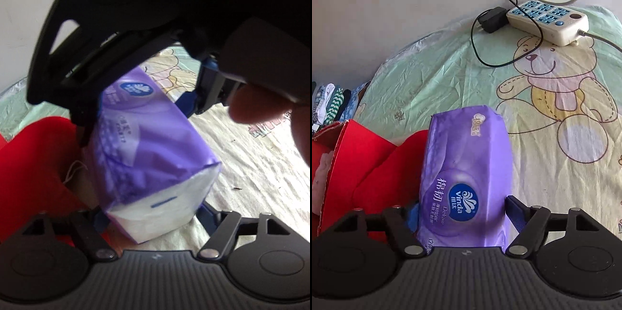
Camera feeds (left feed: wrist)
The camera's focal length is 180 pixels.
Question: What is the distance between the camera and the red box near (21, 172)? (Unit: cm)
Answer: 10.9

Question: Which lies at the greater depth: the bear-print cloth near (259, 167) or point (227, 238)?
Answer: bear-print cloth near (259, 167)

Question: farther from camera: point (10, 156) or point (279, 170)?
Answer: point (279, 170)

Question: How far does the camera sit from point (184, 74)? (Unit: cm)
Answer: 27.9

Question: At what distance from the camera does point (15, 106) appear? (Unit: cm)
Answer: 32.1

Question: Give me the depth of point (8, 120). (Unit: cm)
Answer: 28.9

